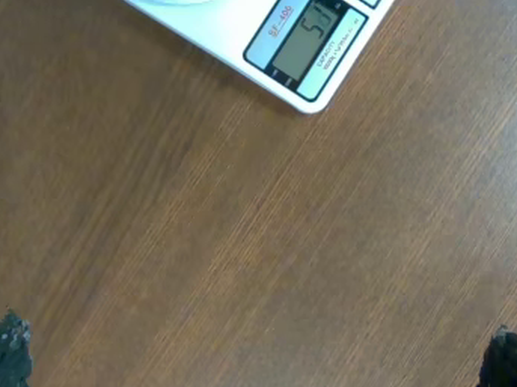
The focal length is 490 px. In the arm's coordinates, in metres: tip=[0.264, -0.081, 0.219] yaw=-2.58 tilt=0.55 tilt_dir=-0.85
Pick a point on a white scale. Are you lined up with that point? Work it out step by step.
White scale: at (278, 2)
Where the gripper would land: (293, 261)
Offset right in the picture: about -0.010 m
Offset up in the picture: about 0.166 m
Picture right, in the arm's axes = (cos(yaw), sin(yaw)) = (cos(-2.58), sin(-2.58)) = (-0.846, -0.533)
Picture up, in the arm's axes = (-sin(yaw), cos(yaw)) = (0.533, -0.846)
Move = offset right * picture right + offset up * picture up = -0.010 * (-0.846, -0.533) + 0.166 * (0.533, -0.846) = (0.097, -0.135) m
Target = tip + move = (0.264, -0.081) + (0.097, -0.135) = (0.361, -0.216) m
Length of the move = sqrt(0.097^2 + (-0.135)^2) = 0.166 m
Lined up (within 0.02 m)? 0.166 >= 0.02, so no
